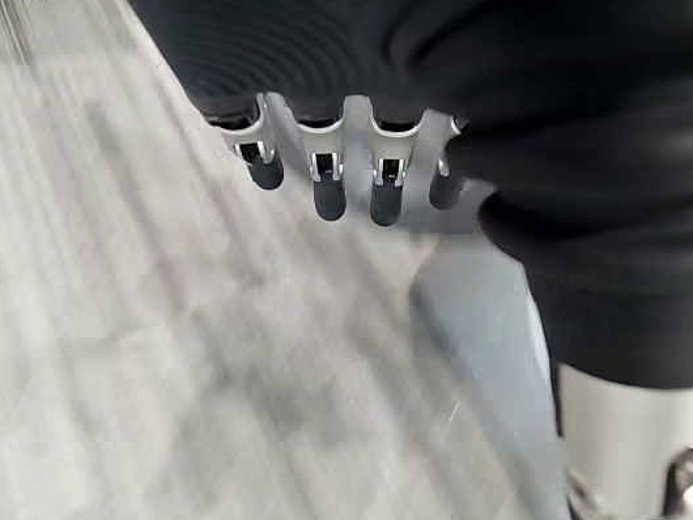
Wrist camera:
I want to know how far the spot at pixel x=680, y=227 is from the camera. Give it in cm. Answer: 5.0
The spot at pixel x=158, y=76 or the spot at pixel x=290, y=54: which one is nearer the camera? Answer: spot at pixel x=290, y=54
From the camera, how far is the spot at pixel x=564, y=209? Give it in cm. Answer: 5.8
distance from camera to the spot at pixel x=640, y=294? Give it in cm. Answer: 5.7
What's the camera's distance to the spot at pixel x=147, y=154? Give it in cm. Answer: 66.3
Measure the spot at pixel x=640, y=294 to the spot at pixel x=290, y=54, straight line. Give it in cm. Answer: 6.7
Tell me how far into the scene the spot at pixel x=353, y=255 sits, measured from the camera. Give it in cm. Answer: 66.4
